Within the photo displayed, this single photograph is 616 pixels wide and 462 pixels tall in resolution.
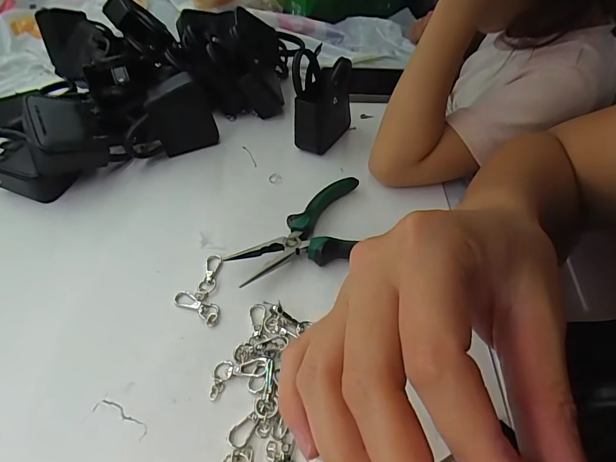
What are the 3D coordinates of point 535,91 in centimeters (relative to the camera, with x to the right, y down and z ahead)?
(20.2, -12.4, 35.6)

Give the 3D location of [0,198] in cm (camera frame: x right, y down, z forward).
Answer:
(-30.9, -3.3, 40.4)

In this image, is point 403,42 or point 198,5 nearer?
point 403,42

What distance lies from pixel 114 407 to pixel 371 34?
609 millimetres

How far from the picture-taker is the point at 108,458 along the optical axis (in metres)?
0.24

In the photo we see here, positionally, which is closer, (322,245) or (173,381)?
(173,381)

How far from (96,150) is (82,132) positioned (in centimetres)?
2.1

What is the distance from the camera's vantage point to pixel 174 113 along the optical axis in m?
0.42

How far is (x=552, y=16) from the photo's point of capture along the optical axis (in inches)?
15.70

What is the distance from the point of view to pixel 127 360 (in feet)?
0.94

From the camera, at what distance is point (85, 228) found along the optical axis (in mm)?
391

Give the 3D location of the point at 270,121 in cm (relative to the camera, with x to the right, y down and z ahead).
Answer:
(-4.7, -13.6, 49.8)

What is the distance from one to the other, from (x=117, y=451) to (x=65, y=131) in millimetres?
289

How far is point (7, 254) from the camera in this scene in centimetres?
36.7

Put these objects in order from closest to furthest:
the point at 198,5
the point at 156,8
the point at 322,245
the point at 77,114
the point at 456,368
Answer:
the point at 456,368
the point at 322,245
the point at 77,114
the point at 198,5
the point at 156,8

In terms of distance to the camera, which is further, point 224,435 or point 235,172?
point 235,172

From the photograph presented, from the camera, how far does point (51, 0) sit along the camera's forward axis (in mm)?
763

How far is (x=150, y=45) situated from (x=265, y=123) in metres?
0.17

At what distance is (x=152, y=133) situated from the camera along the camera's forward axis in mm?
435

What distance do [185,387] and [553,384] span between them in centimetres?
23.0

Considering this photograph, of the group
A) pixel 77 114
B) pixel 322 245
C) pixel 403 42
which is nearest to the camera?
pixel 322 245

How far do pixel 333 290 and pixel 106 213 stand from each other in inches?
9.86

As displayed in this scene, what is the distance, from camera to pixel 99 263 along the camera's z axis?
0.36m
